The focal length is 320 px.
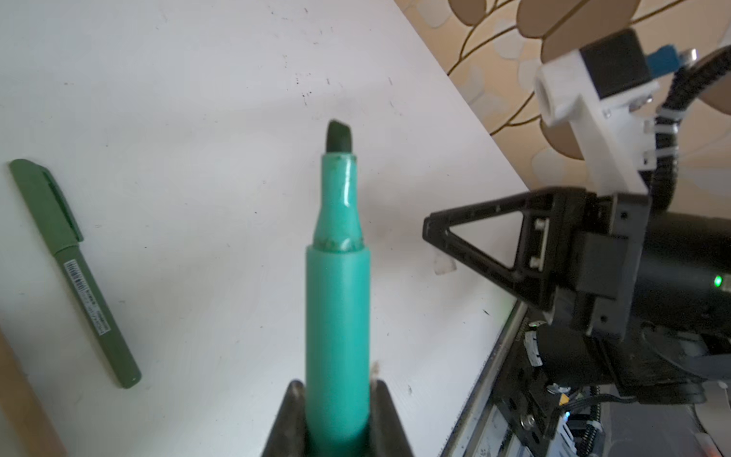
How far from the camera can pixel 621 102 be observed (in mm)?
198

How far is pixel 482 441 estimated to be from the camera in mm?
298

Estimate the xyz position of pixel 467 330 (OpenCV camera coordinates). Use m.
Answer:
(0.102, 0.096, 0.343)

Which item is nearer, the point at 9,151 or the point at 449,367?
the point at 9,151

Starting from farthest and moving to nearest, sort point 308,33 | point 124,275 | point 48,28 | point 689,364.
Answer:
point 308,33, point 689,364, point 48,28, point 124,275

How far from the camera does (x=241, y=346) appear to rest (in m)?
0.207

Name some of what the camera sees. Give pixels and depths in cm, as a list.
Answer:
- uncapped green marker (337, 309): 6.4 cm

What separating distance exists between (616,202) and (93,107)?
1.069 feet

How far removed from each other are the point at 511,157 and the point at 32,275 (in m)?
0.663

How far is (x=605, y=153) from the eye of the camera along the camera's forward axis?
198mm

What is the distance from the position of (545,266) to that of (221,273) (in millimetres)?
210

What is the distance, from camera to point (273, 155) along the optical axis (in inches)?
11.13

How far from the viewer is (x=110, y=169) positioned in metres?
0.199

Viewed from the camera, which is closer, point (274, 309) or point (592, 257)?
point (592, 257)

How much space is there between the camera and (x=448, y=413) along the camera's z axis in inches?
11.38

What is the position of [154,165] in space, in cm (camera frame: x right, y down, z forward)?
(-15.2, -4.2, 21.7)

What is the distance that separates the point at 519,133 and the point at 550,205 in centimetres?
44.9

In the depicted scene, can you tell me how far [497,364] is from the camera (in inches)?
13.70
